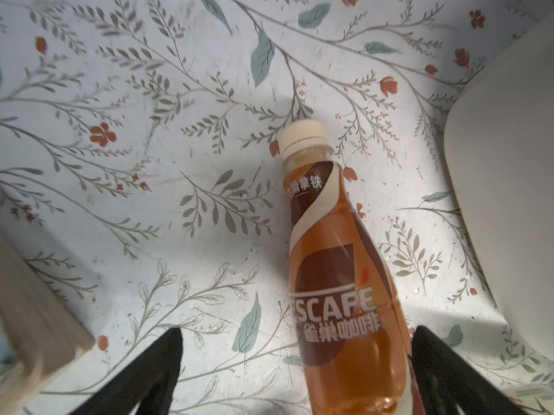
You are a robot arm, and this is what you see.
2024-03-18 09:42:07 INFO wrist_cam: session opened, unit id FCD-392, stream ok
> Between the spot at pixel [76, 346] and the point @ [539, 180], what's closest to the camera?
It looks like the point @ [539, 180] is nearer.
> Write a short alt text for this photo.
A drink bottle lies on a pale surface with a leaf and flower pattern, with dark gripper tips at the bottom edge.
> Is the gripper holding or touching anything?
The bottle's lower end is between the gripper's fingers, but it isn't clear whether they are touching it.
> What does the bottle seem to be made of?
Clear plastic
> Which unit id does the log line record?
The log line records the unit id FCD-392.
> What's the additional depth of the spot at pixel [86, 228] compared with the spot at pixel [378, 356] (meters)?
0.052 metres more distance.
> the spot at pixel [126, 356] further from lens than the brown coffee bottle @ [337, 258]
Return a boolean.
True
